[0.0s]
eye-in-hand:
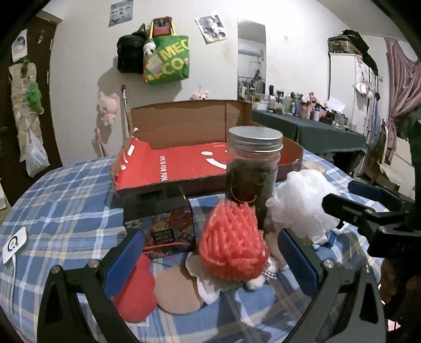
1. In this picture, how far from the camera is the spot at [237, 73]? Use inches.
45.6
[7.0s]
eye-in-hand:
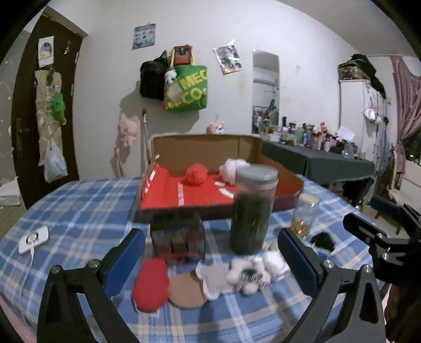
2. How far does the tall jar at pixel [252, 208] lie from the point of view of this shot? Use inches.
7.8
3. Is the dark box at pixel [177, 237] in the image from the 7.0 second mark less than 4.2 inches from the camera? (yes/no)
No.
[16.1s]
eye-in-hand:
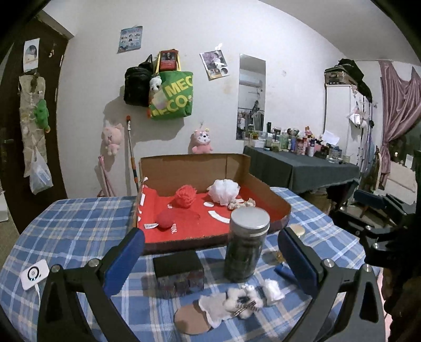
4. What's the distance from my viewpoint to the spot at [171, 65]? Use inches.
38.4
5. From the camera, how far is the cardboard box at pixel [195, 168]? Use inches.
20.6
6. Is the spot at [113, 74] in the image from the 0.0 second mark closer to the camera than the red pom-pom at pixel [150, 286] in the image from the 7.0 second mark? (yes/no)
No.
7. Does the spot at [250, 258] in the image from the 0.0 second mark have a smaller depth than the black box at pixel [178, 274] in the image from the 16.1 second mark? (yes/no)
Yes.
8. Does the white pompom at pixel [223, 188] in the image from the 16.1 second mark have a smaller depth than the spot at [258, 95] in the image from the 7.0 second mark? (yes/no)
Yes.
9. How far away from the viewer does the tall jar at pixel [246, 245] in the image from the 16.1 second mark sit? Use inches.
8.2
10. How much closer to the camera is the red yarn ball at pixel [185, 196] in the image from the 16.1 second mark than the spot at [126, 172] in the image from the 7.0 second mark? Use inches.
35.4
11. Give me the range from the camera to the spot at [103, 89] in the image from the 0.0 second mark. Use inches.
36.4
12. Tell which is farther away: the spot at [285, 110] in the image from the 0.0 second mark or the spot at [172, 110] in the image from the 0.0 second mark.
spot at [285, 110] in the image from the 0.0 second mark
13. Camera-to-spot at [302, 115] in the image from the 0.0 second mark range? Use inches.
45.5
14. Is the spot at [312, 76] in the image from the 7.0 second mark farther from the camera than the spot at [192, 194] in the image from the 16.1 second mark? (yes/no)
Yes.
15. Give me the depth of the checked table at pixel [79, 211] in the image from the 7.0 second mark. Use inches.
11.7
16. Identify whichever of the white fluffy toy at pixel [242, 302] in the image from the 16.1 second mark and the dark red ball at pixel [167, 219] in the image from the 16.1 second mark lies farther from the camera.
dark red ball
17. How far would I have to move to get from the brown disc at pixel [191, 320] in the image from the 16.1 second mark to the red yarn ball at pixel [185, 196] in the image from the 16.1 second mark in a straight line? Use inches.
12.9
